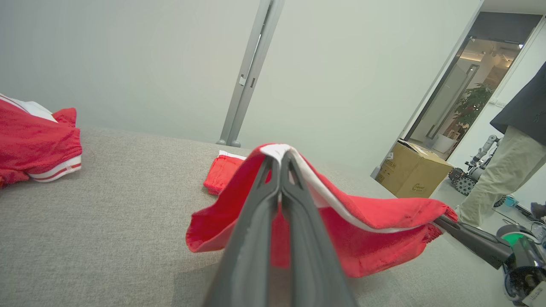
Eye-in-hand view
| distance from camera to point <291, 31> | 27.2 in |
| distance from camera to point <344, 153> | 42.4 in |
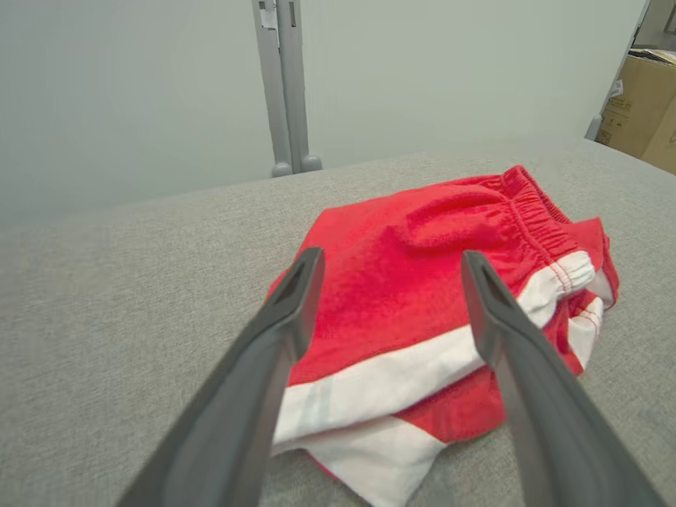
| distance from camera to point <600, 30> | 29.1 in |
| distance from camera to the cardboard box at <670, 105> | 30.9 in |
